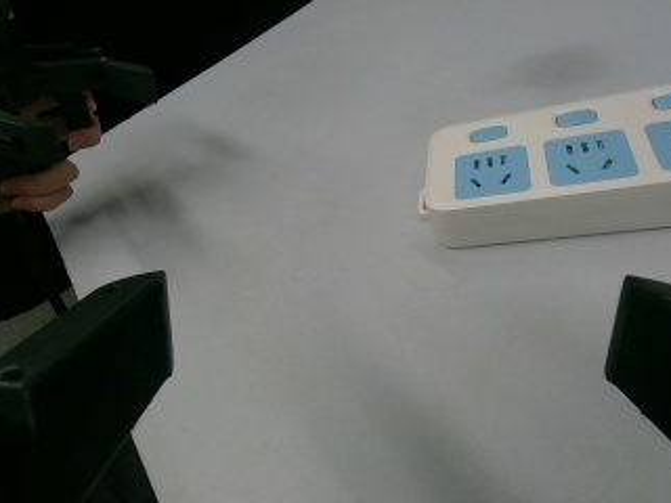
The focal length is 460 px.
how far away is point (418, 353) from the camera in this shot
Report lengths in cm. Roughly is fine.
20 cm
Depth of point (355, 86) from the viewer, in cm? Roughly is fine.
39 cm
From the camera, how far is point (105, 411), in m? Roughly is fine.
0.07 m
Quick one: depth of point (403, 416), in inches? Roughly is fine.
7 in
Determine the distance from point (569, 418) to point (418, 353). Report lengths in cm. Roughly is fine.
6 cm
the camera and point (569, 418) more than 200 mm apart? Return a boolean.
false
